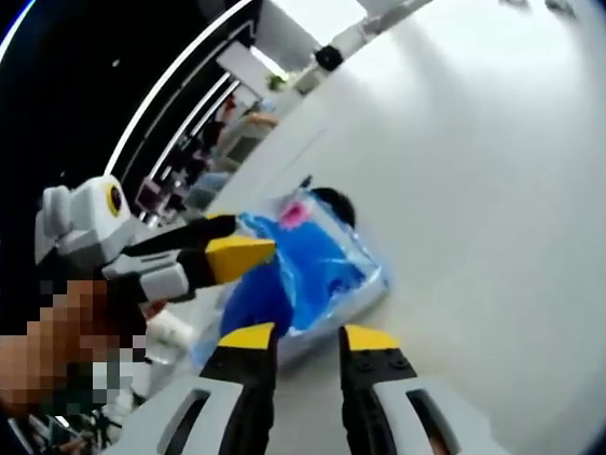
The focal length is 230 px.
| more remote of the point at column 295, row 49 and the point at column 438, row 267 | The point at column 295, row 49. |
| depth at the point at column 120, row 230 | 0.14 meters. |
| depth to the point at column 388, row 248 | 0.15 meters. |
